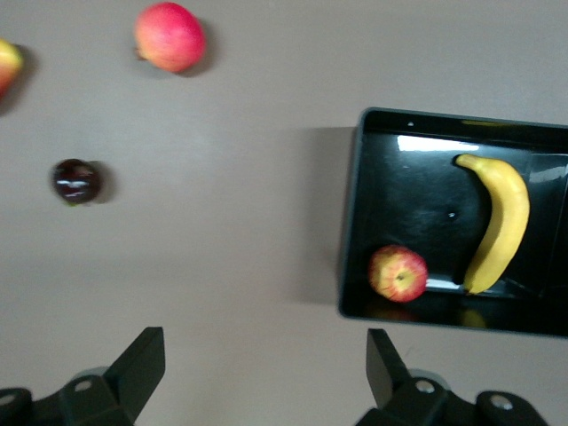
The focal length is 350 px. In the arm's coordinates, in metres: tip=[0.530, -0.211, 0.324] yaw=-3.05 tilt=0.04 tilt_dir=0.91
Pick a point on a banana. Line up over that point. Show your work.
Banana: at (503, 182)
Spot straight below the gripper: (286, 232)
Offset right in the image ≈ 0.281 m
Offset up in the image ≈ 0.068 m
Image right, in the arm's axes = (cos(yaw), sin(yaw)) = (cos(-3.05), sin(-3.05)) = (-0.996, -0.091)
Image up, in the arm's axes = (-sin(yaw), cos(yaw)) = (0.091, -0.996)
Move = offset right · image right + offset up · image up = 0.281 · (-0.996, -0.091) + 0.068 · (0.091, -0.996) = (-0.274, -0.093) m
New position = tip + move = (0.530, -0.211) + (-0.274, -0.093) = (0.256, -0.304) m
Length of the move = √((-0.274)² + (-0.093)²) = 0.289 m
Lined up to begin with (within 0.02 m)? 0.289 ≥ 0.02, so no
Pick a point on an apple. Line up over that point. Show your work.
Apple: at (397, 270)
Spot straight below the gripper: (286, 232)
Offset right in the image ≈ 0.139 m
Offset up in the image ≈ -0.039 m
Image right, in the arm's axes = (cos(yaw), sin(yaw)) = (cos(-3.05), sin(-3.05)) = (-0.996, -0.091)
Image up, in the arm's axes = (-sin(yaw), cos(yaw)) = (0.091, -0.996)
Move = offset right · image right + offset up · image up = 0.139 · (-0.996, -0.091) + (-0.039) · (0.091, -0.996) = (-0.142, 0.026) m
New position = tip + move = (0.530, -0.211) + (-0.142, 0.026) = (0.388, -0.185) m
Length of the move = √((-0.142)² + 0.026²) = 0.144 m
Lined up to begin with (within 0.02 m)? 0.144 ≥ 0.02, so no
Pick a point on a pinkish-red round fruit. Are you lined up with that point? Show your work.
Pinkish-red round fruit: at (169, 33)
Spot straight below the gripper: (286, 232)
Offset right in the image ≈ -0.127 m
Offset up in the image ≈ 0.246 m
Image right, in the arm's axes = (cos(yaw), sin(yaw)) = (cos(-3.05), sin(-3.05)) = (-0.996, -0.091)
Image up, in the arm's axes = (-sin(yaw), cos(yaw)) = (0.091, -0.996)
Move = offset right · image right + offset up · image up = -0.127 · (-0.996, -0.091) + 0.246 · (0.091, -0.996) = (0.149, -0.233) m
New position = tip + move = (0.530, -0.211) + (0.149, -0.233) = (0.679, -0.444) m
Length of the move = √(0.149² + (-0.233)²) = 0.277 m
Lined up (within 0.02 m)? 0.277 ≥ 0.02, so no
